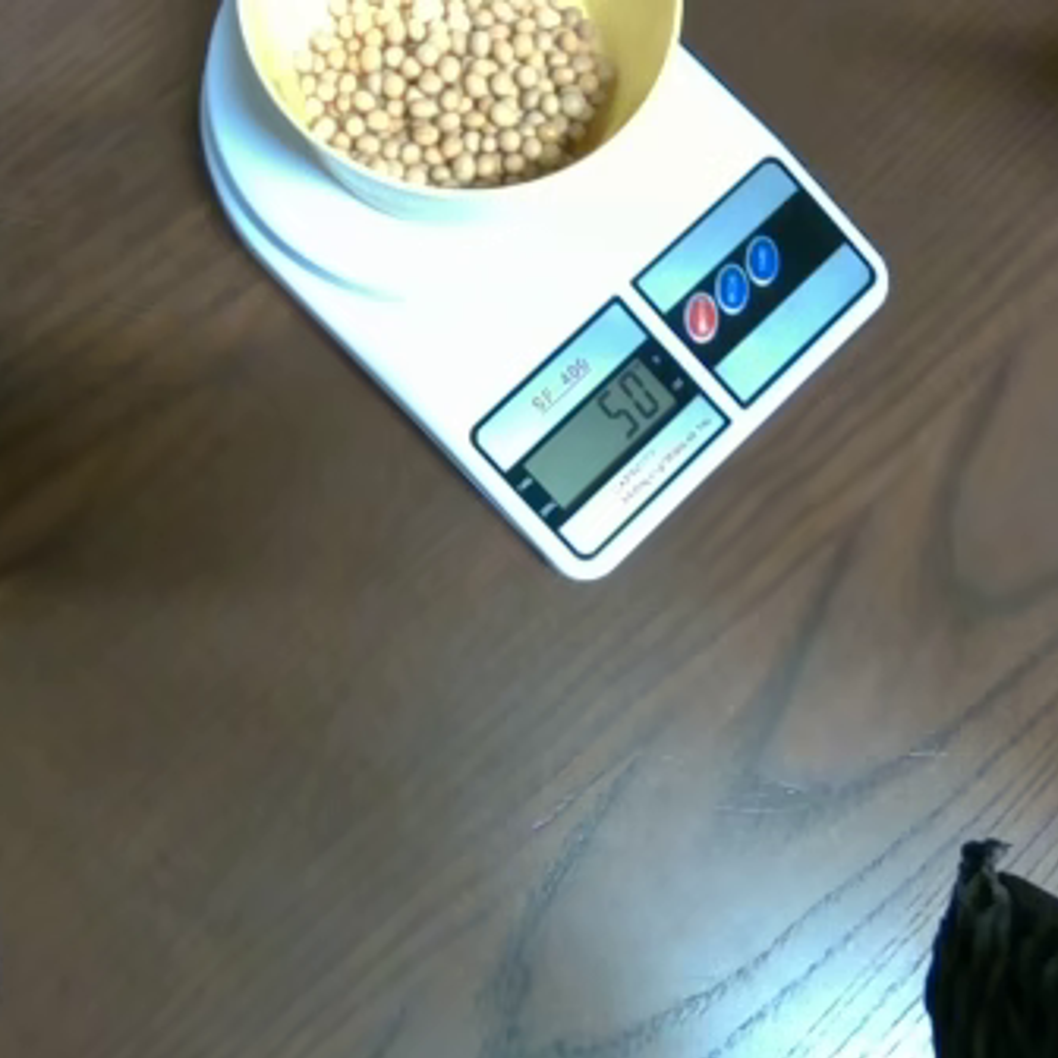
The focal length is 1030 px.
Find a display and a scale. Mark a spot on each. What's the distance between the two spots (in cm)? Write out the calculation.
Display: pixel (628, 407), depth ≈ 32.8 cm
Scale: pixel (593, 335), depth ≈ 32.7 cm
Difference in the image plane ≈ 2.6 cm
Depth difference = 32.8 - 32.7 = 0.1 cm
Total distance = sqrt(difference in the image plane^2 + depth difference^2) = sqrt(2.6^2 + 0.1^2) = 2.6 cm
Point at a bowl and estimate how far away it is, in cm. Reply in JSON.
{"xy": [417, 206], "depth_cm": 28.1}
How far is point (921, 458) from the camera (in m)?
0.351
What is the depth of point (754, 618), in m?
0.340
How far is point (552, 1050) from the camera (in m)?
0.318
